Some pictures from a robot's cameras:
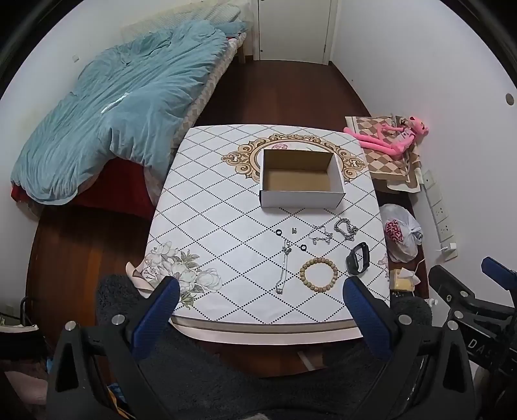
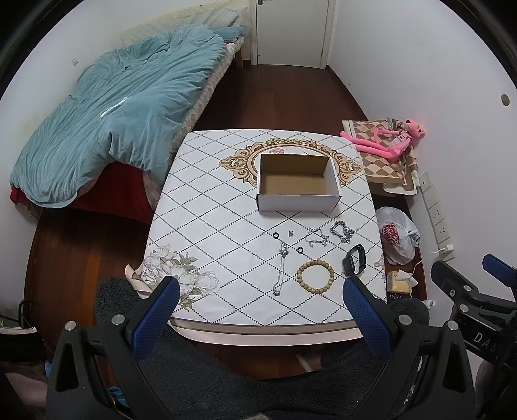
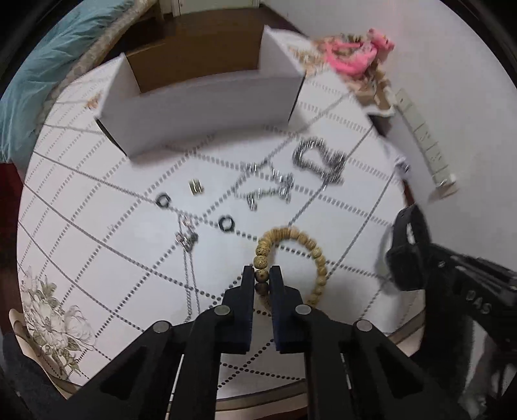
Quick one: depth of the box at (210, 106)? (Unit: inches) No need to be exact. 6 in
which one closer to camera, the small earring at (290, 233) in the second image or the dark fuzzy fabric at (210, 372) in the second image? The dark fuzzy fabric
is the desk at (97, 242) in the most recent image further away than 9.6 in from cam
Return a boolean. False
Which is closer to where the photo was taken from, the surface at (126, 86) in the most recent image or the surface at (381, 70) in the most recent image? The surface at (126, 86) in the most recent image
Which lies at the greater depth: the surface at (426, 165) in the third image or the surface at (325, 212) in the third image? The surface at (426, 165) in the third image
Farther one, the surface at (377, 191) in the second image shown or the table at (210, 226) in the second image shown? The surface at (377, 191) in the second image shown
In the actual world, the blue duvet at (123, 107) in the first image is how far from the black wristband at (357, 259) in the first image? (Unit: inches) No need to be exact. 30 in
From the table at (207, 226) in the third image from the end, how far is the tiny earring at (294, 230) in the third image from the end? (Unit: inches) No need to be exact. 8 in
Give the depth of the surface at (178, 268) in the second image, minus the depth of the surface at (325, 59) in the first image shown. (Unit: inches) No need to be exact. -54 in
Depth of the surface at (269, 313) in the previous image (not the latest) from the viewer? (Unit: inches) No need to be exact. 14 in
